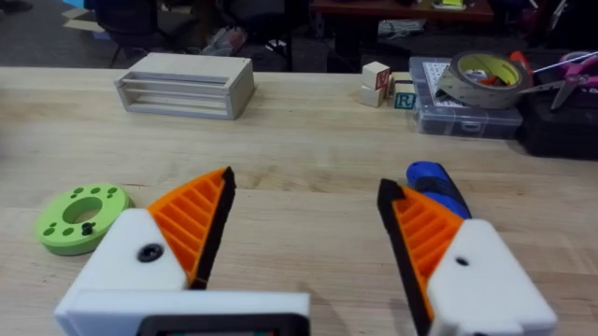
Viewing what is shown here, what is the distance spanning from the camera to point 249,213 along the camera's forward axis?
0.377 metres

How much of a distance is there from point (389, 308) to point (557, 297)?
0.149 meters

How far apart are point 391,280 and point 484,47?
318.3 cm

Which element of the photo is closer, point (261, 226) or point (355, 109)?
point (261, 226)

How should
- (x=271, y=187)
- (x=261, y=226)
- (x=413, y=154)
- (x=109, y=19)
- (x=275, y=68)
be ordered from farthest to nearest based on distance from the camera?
(x=275, y=68) > (x=109, y=19) > (x=413, y=154) > (x=271, y=187) > (x=261, y=226)

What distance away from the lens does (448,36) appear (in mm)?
3097

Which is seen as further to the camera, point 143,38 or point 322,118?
point 143,38

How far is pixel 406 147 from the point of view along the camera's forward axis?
462mm

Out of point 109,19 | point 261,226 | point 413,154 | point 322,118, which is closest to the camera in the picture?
point 261,226

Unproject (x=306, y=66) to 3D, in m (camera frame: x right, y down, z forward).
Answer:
(0.023, -0.769, 2.731)

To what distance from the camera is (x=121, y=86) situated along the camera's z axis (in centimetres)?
52.1

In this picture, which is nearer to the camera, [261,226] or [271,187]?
[261,226]

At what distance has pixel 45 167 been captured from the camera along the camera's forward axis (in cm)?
44.2

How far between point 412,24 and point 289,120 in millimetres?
3027

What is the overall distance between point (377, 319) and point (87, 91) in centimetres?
60.2

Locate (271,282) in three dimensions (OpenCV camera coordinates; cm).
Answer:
(-2.9, 11.0, 31.3)

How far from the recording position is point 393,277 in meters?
0.315

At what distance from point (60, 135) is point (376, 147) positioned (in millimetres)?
453

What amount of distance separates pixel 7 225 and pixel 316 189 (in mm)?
338

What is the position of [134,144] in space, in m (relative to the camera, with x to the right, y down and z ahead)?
(-0.237, -0.026, 0.479)

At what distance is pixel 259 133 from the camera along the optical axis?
0.494 meters

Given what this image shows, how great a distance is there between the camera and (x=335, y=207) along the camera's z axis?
1.252ft

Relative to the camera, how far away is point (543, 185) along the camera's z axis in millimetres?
405
